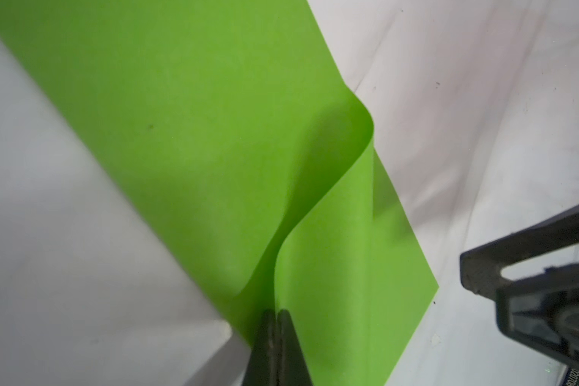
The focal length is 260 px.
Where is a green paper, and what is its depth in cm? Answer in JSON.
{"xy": [177, 55], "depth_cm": 8.0}
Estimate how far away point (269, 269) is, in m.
0.098
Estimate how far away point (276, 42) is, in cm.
9.8
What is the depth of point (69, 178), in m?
0.068
